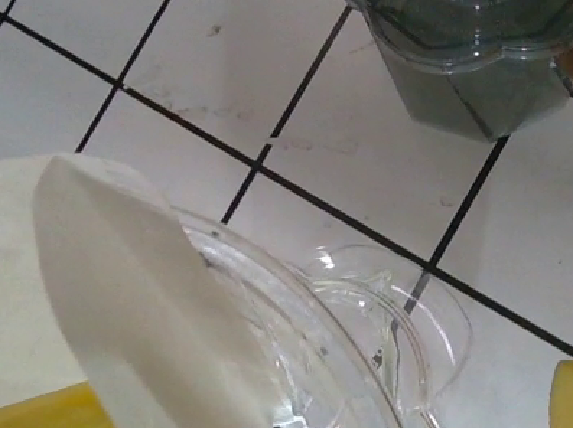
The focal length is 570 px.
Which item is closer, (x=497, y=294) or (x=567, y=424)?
(x=567, y=424)

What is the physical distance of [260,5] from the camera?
300mm

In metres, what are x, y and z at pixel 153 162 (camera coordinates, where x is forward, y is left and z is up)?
(0.311, 0.070, 0.028)

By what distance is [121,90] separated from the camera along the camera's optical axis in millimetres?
324

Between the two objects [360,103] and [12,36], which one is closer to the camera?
[360,103]

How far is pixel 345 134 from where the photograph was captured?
0.275 meters

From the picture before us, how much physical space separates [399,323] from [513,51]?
0.452 feet

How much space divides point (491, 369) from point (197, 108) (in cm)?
19.4

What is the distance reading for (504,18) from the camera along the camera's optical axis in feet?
0.522

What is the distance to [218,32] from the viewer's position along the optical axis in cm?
30.7

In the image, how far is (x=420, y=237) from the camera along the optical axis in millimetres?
257

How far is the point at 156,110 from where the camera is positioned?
1.032 ft

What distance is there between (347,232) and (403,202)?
0.030 m

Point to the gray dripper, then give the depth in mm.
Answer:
(488,49), 161 mm

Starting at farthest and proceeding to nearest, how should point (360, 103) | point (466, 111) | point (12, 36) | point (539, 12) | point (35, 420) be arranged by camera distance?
point (12, 36) → point (360, 103) → point (466, 111) → point (539, 12) → point (35, 420)

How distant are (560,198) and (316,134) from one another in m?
0.117

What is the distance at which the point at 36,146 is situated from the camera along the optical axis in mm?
339

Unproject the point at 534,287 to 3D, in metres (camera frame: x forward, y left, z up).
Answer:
(0.237, -0.107, -0.032)
